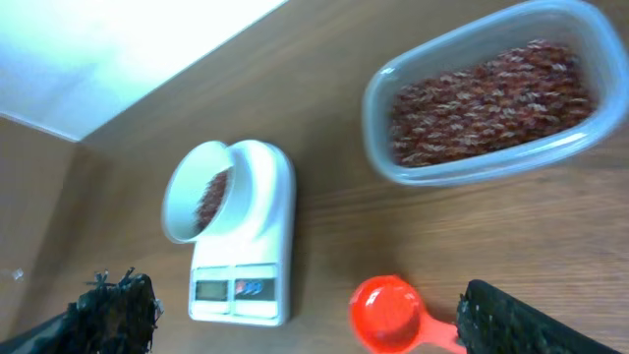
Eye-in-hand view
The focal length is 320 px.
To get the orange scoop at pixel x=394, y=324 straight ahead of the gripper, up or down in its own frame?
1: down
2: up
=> 1
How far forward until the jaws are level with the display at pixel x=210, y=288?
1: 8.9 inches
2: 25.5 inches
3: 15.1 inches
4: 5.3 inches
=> 1
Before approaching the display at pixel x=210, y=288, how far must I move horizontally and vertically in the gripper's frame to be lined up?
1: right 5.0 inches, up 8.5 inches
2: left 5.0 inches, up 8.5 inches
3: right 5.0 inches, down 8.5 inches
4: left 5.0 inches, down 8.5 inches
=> 4
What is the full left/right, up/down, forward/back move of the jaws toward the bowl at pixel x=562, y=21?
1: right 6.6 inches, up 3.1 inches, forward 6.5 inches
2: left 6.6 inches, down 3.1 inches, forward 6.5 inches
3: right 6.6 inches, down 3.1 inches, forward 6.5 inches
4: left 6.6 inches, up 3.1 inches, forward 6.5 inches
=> 1
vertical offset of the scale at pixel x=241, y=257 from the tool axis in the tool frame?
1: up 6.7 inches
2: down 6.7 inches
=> 2
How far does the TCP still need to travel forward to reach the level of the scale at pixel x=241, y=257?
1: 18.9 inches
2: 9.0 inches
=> 2
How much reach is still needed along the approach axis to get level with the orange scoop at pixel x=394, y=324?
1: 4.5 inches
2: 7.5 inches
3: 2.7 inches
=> 1
